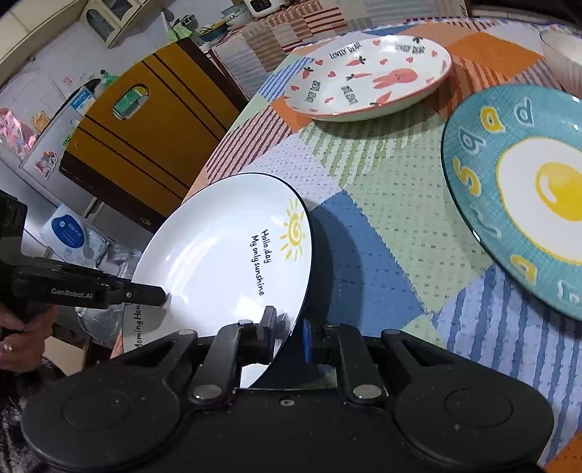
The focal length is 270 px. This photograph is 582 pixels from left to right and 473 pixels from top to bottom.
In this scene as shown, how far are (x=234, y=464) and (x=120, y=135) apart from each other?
0.578 metres

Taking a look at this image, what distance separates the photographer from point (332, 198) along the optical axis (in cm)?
21.9

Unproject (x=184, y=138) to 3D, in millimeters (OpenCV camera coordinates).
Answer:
(-229, -252, 530)

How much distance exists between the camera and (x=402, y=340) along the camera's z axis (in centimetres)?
8.3

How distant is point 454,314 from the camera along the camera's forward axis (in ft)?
0.430

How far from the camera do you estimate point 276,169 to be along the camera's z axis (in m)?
0.276

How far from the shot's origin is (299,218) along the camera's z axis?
17.6 cm

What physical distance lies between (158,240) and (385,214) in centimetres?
21.5

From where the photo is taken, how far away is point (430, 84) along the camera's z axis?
0.179 m

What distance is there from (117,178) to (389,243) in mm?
486

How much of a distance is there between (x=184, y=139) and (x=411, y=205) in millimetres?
520

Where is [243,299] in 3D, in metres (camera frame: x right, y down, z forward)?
(-0.032, 0.034, 0.188)

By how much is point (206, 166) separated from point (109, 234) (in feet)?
3.331

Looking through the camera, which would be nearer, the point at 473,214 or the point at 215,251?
the point at 473,214

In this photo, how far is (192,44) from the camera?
0.464 m

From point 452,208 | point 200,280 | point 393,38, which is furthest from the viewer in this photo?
point 393,38

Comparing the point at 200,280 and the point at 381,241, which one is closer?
the point at 381,241

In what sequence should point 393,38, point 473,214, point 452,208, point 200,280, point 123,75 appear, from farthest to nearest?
point 123,75 → point 393,38 → point 200,280 → point 452,208 → point 473,214

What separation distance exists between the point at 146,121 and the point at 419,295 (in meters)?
0.577

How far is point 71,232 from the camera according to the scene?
101.8 cm

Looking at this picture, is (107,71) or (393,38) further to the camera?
(107,71)

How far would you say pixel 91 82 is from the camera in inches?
31.01

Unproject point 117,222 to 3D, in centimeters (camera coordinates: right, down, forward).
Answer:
(-80.8, -13.9, 109.2)
